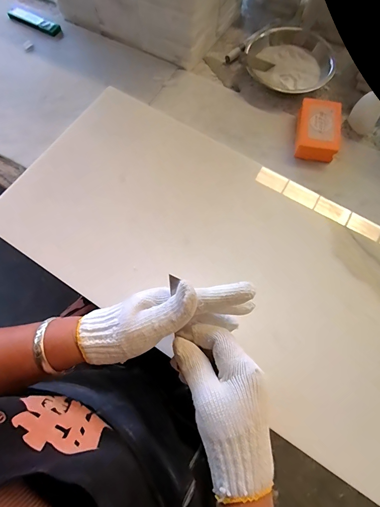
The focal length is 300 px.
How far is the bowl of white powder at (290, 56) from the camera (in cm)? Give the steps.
Edge pixels: (244, 61), (335, 61)
Actual size ≈ 15.5 cm
Size in the image = 335 − 244 = 91 px
Depth = focal length × actual size ÷ size in the image = 300 × 15.5 ÷ 91 = 51.1 cm
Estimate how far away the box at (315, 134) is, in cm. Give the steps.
Edge pixels: (318, 99), (318, 161)
Actual size ≈ 9.8 cm
Size in the image = 161 − 99 = 62 px
Depth = focal length × actual size ÷ size in the image = 300 × 9.8 ÷ 62 = 47.4 cm
